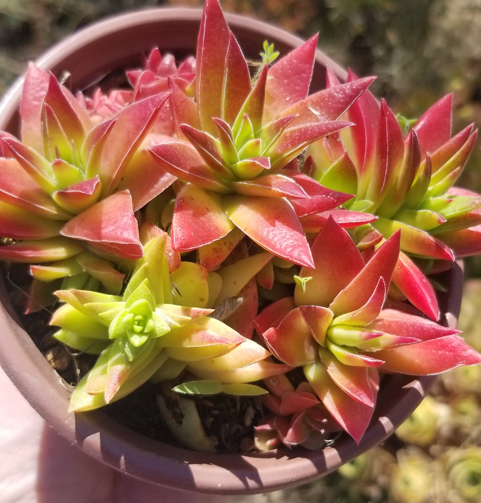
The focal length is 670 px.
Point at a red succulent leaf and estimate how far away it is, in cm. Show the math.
Location: (385, 156)
Edge pixels: (375, 202), (392, 111)
Size in pixels = sqrt((392 - 375)^2 + (202 - 111)^2) = 93 px
True size: about 2.8 cm
Depth = focal length * true size / size in pixels = 670 * 2.8 / 93 = 20.2 cm
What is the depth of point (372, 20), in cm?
45.0
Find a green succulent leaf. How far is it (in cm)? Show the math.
Location: (199, 387)
Edge pixels: (172, 388), (221, 387)
Size in pixels = sqrt((221 - 172)^2 + (388 - 387)^2) = 49 px
True size: about 1.4 cm
Depth = focal length * true size / size in pixels = 670 * 1.4 / 49 = 19.1 cm
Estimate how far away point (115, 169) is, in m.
0.194
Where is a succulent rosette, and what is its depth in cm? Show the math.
Location: (153, 335)
Edge pixels: (50, 323), (288, 367)
Size in pixels = sqrt((288 - 50)^2 + (367 - 323)^2) = 242 px
True size: about 6.6 cm
Depth = focal length * true size / size in pixels = 670 * 6.6 / 242 = 18.3 cm
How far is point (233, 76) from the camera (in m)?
0.194
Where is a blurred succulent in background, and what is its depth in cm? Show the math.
Location: (424, 423)
Edge pixels: (405, 442), (443, 403)
Size in pixels = sqrt((443 - 405)^2 + (442 - 403)^2) = 54 px
True size: about 2.7 cm
Depth = focal length * true size / size in pixels = 670 * 2.7 / 54 = 33.5 cm
